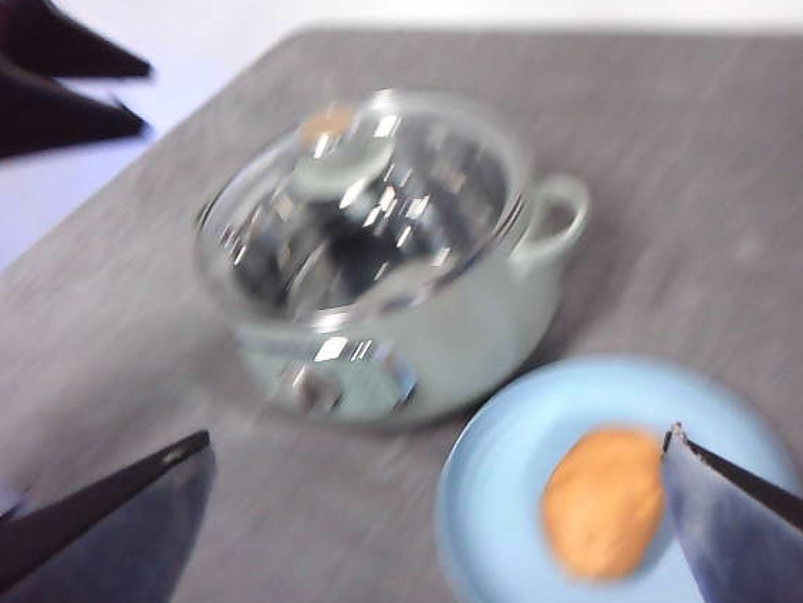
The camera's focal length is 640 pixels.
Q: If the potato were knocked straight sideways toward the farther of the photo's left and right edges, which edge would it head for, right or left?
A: left
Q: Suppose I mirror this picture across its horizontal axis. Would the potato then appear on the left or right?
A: right
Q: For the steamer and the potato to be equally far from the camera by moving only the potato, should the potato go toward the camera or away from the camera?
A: away from the camera
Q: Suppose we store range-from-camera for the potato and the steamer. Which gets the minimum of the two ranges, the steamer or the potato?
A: the potato
